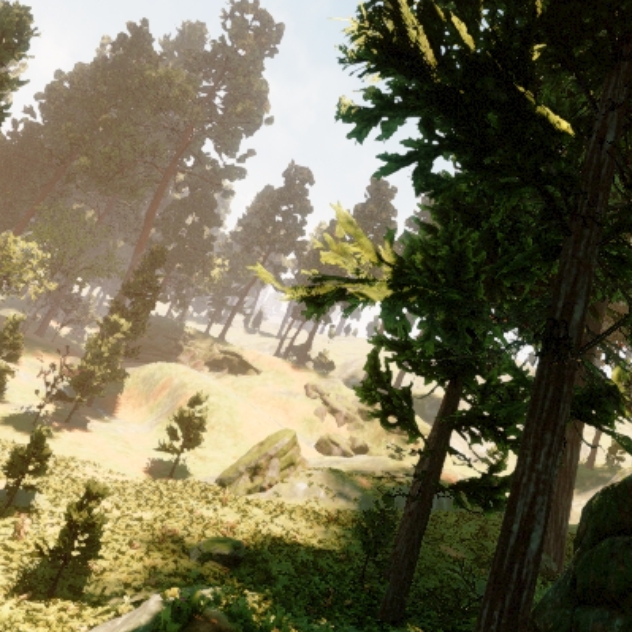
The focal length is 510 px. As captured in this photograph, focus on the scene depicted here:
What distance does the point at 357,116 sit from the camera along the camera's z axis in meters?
7.19

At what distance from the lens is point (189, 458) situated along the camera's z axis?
43.8m

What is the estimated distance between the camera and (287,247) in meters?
75.2

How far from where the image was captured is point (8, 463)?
24.0 m

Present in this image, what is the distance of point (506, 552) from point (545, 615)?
35.0ft

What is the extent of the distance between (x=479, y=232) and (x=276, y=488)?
875 inches

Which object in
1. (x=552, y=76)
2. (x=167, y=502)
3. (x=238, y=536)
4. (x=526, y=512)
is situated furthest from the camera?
(x=167, y=502)

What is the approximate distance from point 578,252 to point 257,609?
48.5 feet

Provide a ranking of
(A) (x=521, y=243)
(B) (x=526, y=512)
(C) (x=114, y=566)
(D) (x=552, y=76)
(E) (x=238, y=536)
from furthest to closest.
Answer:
1. (E) (x=238, y=536)
2. (C) (x=114, y=566)
3. (A) (x=521, y=243)
4. (D) (x=552, y=76)
5. (B) (x=526, y=512)

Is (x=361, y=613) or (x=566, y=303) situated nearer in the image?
(x=566, y=303)

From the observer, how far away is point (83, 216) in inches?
2534

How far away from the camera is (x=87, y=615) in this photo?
53.7 feet

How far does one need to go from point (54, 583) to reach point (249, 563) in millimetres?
7189

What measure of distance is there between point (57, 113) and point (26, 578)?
65.4 m

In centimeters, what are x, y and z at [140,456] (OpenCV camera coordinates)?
(-1343, 1042, 4167)

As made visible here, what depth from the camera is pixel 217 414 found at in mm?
50819

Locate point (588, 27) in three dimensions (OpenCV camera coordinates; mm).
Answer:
(4001, -4231, 6736)

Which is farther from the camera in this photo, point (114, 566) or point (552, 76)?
point (114, 566)

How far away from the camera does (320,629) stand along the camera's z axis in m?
15.6

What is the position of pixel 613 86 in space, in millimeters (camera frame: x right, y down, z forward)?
(4834, -3734, 7564)

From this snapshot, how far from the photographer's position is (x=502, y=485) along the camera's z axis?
62.7ft

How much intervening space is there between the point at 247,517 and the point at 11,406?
75.2ft

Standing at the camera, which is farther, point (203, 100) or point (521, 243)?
point (203, 100)
